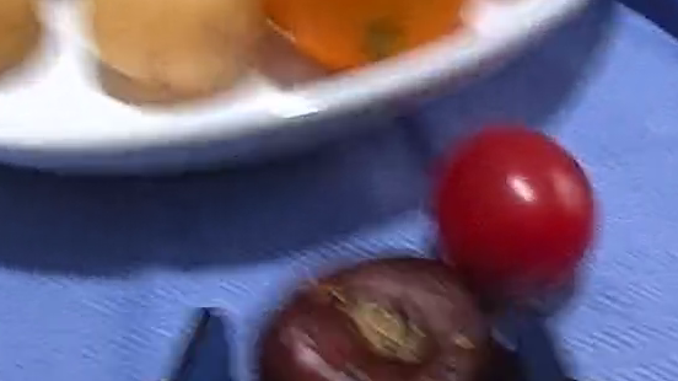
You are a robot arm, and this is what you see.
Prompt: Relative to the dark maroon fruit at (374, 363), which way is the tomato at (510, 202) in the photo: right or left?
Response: Right

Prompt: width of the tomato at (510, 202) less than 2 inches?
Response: Yep

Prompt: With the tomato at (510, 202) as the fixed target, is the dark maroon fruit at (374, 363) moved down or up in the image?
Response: Up

